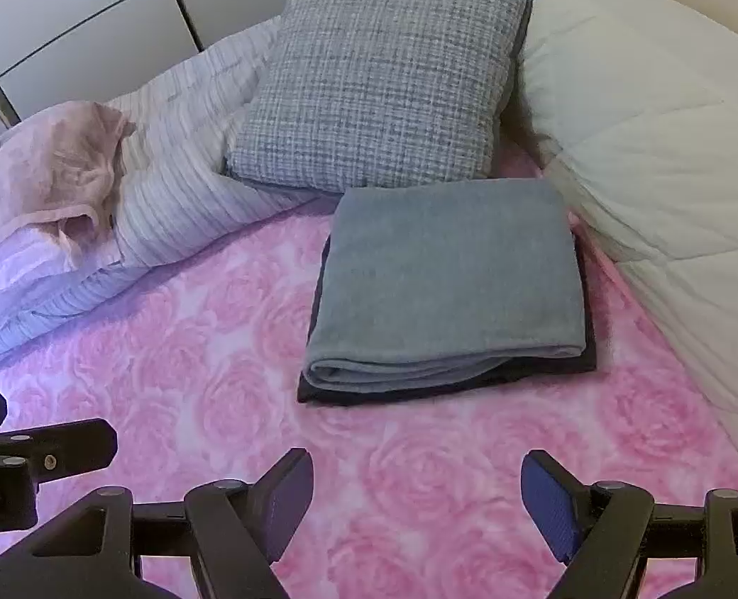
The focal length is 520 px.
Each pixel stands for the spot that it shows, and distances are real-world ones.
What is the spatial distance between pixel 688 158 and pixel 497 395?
0.321 metres

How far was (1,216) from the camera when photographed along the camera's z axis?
2.307ft

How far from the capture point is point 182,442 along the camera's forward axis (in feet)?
2.033

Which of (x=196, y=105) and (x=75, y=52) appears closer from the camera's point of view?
(x=196, y=105)

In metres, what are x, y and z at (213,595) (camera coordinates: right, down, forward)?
(-0.022, 0.039, 0.061)

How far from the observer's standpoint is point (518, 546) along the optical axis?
0.437 m

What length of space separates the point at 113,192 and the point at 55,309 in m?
0.224

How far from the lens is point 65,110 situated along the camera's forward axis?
861 mm

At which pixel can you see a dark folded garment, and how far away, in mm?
(589, 351), 519 mm

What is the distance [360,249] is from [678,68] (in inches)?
16.78

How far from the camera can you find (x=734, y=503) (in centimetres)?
7.2

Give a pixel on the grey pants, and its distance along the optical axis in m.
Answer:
[451,280], 0.579 m

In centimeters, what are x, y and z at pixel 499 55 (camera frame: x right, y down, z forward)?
(17.7, -34.4, 67.1)

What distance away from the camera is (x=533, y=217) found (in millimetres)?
593

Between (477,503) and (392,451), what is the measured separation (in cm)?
10.9

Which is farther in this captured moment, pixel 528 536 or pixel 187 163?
pixel 187 163

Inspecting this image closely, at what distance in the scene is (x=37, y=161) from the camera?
2.415 ft

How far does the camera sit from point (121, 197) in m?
0.811

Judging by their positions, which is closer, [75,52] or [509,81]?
[509,81]
